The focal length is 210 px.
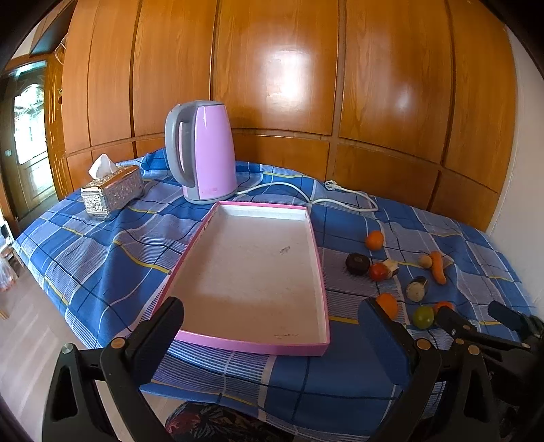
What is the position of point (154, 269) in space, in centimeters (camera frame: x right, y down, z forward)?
(-17.6, 5.0, 28.2)

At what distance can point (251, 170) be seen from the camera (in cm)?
61.8

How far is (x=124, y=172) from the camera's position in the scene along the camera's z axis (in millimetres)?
445

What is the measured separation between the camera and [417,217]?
0.50 metres

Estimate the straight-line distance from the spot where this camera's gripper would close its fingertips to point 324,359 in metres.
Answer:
0.12

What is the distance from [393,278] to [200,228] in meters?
0.34

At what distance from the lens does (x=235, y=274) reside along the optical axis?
0.29 m

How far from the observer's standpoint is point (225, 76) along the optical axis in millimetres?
487

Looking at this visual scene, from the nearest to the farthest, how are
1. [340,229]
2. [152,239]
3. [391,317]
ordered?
[391,317]
[152,239]
[340,229]

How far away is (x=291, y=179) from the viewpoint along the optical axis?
0.60 m

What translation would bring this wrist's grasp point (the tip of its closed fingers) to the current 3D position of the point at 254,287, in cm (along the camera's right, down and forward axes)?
(-2.0, 3.2, 14.1)

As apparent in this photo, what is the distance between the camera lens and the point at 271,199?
0.48 metres

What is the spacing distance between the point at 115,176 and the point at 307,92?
570 millimetres

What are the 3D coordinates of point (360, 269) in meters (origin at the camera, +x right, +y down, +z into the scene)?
(0.140, 0.049, 0.297)

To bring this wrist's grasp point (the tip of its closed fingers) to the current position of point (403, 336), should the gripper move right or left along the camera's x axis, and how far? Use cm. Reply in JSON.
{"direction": "right", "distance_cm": 5.6}

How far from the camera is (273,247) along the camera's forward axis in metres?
0.35

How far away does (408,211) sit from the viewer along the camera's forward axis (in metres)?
0.52

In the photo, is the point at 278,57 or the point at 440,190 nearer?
the point at 278,57

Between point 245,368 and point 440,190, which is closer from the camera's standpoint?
point 245,368

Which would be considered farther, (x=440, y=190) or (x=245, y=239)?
(x=440, y=190)

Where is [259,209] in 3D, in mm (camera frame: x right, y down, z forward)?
(-20, -55, 416)

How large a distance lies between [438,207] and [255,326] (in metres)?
0.72

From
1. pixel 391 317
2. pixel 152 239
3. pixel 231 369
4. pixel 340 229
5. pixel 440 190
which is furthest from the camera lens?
pixel 440 190

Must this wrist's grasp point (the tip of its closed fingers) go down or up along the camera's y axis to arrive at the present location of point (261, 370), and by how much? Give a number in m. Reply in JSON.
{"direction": "down", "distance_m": 0.093}

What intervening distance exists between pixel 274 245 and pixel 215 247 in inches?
3.87

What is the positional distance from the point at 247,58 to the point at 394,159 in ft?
1.76

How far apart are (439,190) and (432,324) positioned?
1.784 feet
